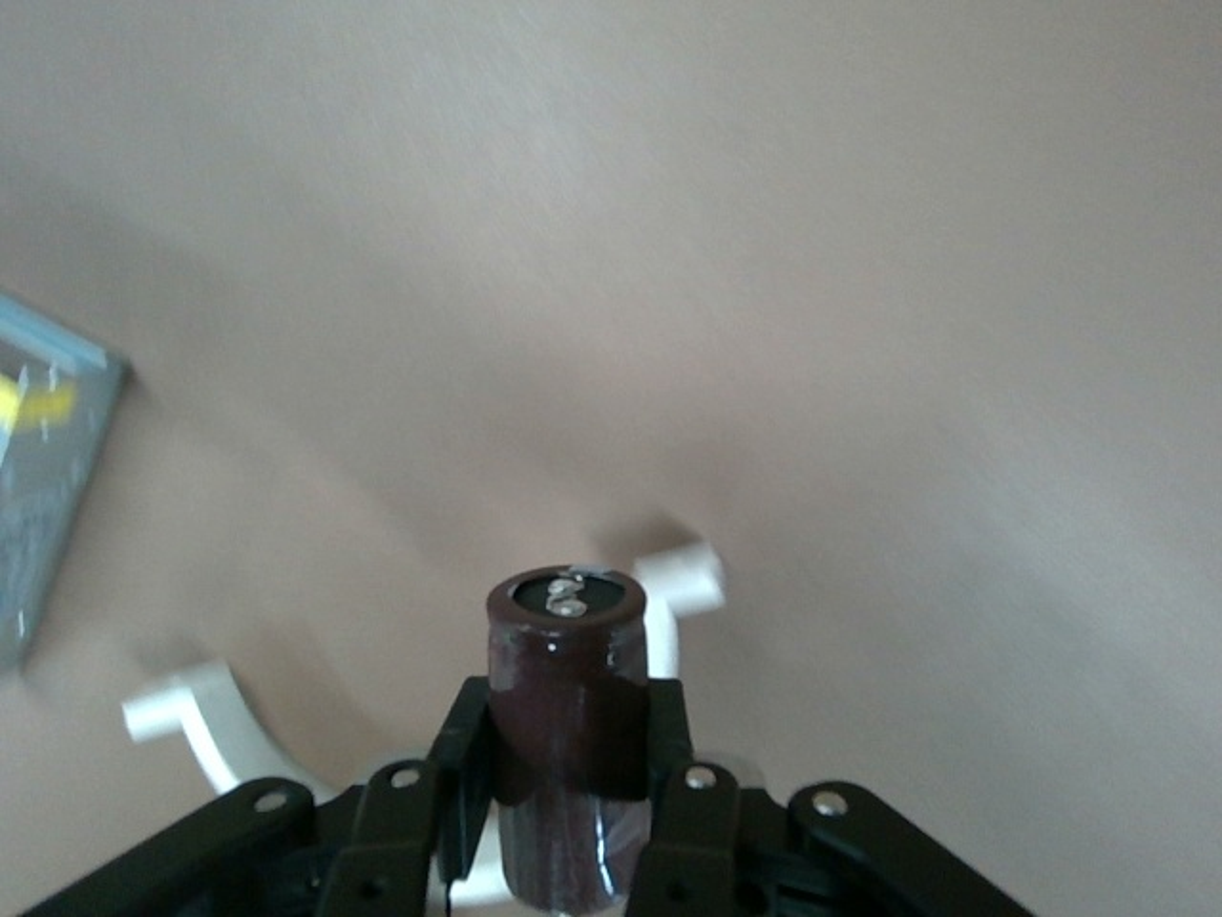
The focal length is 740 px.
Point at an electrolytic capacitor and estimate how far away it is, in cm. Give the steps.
Pixel: (562, 734)
Edges: (502, 742), (649, 740)
Span in the image = √((649 − 502)² + (742 − 740)²) = 147 px
True span ≈ 2.7 cm
Depth = focal length × true span ÷ span in the image = 740 × 2.7 ÷ 147 = 13.6 cm
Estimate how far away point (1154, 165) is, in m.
0.202
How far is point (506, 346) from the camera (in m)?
0.227
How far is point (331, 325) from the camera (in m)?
0.230
